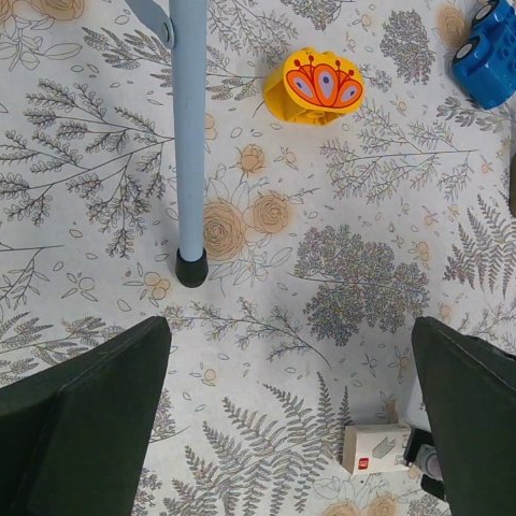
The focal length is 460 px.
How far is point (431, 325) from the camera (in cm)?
13.3
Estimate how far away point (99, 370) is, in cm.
9.6
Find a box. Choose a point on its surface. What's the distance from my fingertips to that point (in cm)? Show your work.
Where the fingertips would meet: at (293, 321), depth ~ 14.9 cm
Box: at (375, 441), depth ~ 34.2 cm
Ahead = object depth - fingertip depth = 34.2 - 14.9 = 19.3 cm
Right of the fingertips ~ 5.8 cm
Down from the fingertips ~ 11.4 cm
Distance = sqrt(ahead**2 + right**2 + down**2) = sqrt(19.3**2 + 5.8**2 + 11.4**2) = 23.2 cm
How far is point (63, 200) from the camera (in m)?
0.259
